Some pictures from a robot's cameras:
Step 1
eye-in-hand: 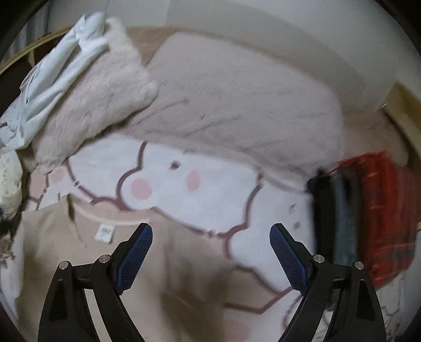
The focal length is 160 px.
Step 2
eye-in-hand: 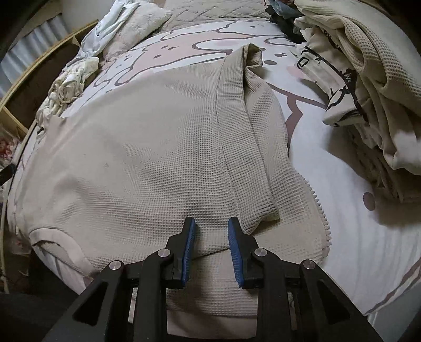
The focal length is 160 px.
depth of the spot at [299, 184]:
0.114 m
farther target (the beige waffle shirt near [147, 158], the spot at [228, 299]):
The beige waffle shirt near [147, 158]
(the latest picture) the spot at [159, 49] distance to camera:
0.352 m
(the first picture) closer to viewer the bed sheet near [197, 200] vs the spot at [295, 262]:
The spot at [295, 262]
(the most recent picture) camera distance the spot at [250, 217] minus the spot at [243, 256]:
0.033 m
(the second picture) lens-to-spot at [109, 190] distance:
0.147 m
